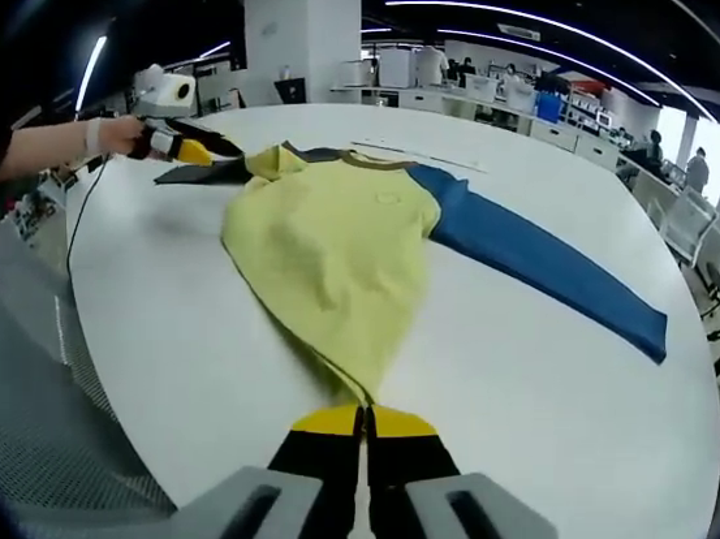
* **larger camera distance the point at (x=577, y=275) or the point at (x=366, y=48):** the point at (x=366, y=48)
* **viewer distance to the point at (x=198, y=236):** 28.9 centimetres
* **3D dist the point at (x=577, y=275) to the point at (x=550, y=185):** 25.5 centimetres
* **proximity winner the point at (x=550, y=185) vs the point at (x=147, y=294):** the point at (x=147, y=294)
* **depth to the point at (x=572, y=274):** 22.2 centimetres
